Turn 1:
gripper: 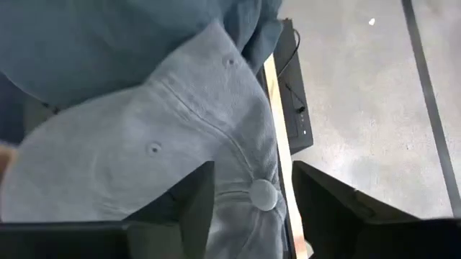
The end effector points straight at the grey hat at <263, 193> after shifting 0 centimetres to the right and 2 centimetres down.
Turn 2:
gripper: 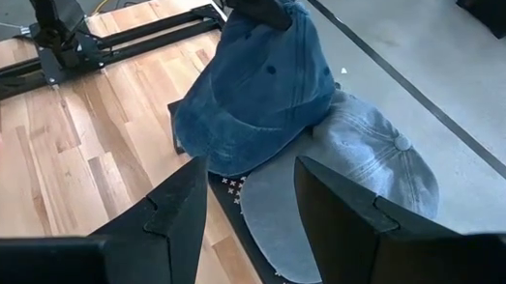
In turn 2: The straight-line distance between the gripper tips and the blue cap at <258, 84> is 27 centimetres.
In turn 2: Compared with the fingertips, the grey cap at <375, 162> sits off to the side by 15 centimetres to the right.
